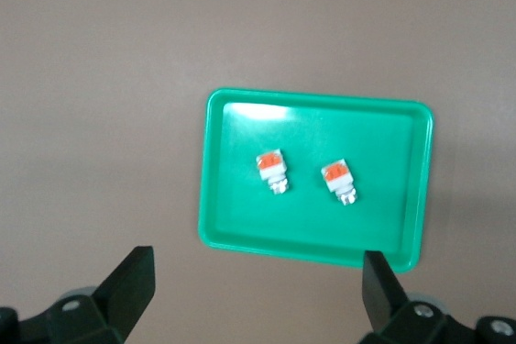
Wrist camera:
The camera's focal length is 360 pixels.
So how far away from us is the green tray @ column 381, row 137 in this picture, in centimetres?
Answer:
That's 54.0 centimetres.
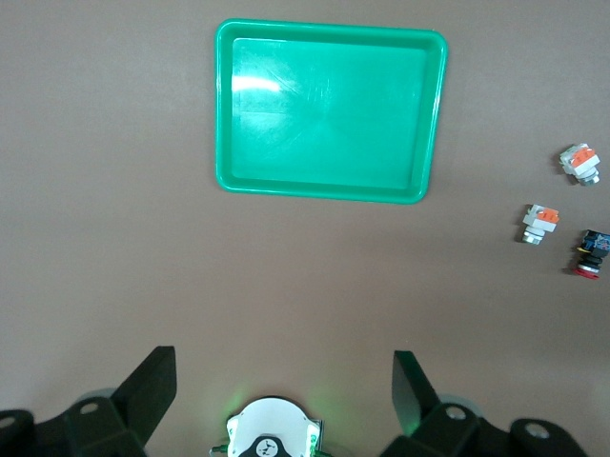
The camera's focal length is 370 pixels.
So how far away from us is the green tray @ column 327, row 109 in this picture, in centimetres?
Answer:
That's 57.8 centimetres.
